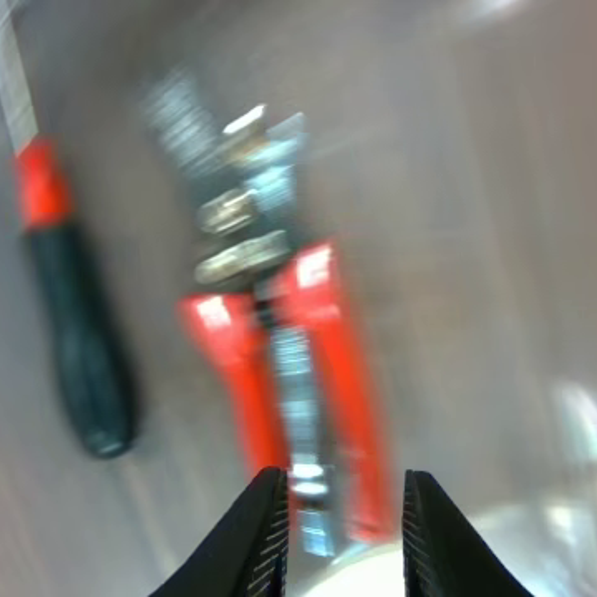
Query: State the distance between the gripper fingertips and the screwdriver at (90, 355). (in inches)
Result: around 4.2 in
